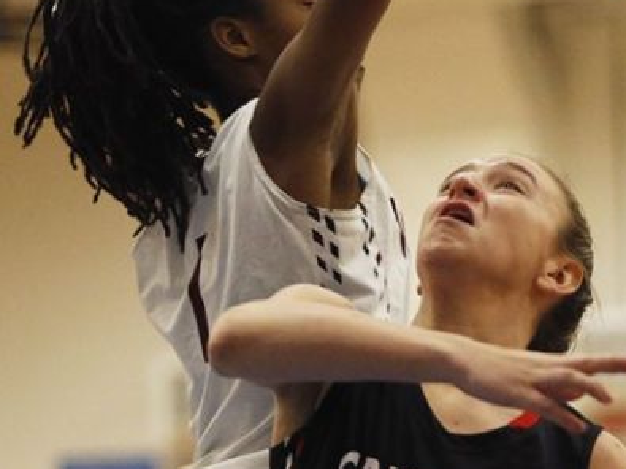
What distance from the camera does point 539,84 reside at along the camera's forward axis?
13.5 m

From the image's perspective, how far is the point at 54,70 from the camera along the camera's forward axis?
145 inches

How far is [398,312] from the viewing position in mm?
3592

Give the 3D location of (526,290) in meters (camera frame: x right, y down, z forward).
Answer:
(0.28, 0.07, 3.27)

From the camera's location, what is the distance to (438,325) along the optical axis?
10.5ft

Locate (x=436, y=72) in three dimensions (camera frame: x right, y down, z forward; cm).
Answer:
(67, -88, 1349)

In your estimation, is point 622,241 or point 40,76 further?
point 622,241

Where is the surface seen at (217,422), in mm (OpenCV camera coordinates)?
(-136, 269, 3528)

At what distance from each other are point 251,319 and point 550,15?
11.1 meters

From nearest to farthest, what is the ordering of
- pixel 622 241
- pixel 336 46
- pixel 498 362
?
pixel 498 362
pixel 336 46
pixel 622 241

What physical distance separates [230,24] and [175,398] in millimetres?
10575

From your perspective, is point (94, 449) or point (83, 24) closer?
point (83, 24)

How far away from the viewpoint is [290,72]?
3.27 m

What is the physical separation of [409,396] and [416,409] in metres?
0.02

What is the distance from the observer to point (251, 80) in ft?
11.8

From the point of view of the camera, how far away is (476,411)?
3151 millimetres

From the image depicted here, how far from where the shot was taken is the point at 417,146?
13428mm

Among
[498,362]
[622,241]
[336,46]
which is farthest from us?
[622,241]

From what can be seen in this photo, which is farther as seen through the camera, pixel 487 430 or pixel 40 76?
pixel 40 76

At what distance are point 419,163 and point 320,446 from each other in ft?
34.0

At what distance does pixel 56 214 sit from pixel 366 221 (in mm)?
11278

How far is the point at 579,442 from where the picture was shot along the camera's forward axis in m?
3.16

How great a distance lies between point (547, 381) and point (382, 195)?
97cm
